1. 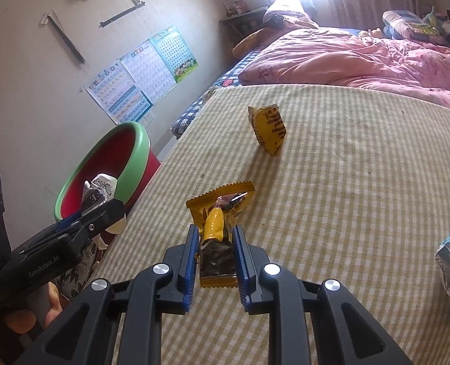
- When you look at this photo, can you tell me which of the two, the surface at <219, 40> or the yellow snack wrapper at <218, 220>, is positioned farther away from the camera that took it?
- Looking at the surface at <219, 40> and the yellow snack wrapper at <218, 220>, the one further back is the surface at <219, 40>.
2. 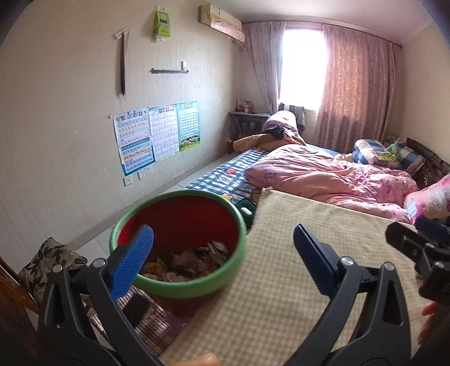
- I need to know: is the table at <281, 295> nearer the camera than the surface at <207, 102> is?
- Yes
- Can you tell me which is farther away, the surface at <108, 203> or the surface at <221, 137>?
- Between the surface at <108, 203> and the surface at <221, 137>, the greater distance from the camera belongs to the surface at <221, 137>.
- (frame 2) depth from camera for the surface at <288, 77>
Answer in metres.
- The camera's distance to the surface at <288, 77> comes out to 2.41m.
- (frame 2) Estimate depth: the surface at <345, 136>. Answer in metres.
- From where the picture was taken, the surface at <345, 136> is about 2.24m away.
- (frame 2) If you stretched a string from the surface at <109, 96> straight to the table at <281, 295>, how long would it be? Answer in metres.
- The distance separating the surface at <109, 96> and the table at <281, 295> is roughly 1.61m.
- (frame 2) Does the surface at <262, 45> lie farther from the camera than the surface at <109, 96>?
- Yes
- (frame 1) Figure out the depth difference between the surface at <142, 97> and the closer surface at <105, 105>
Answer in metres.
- Along the optical axis, the surface at <142, 97> lies beyond the surface at <105, 105> by 0.26m.
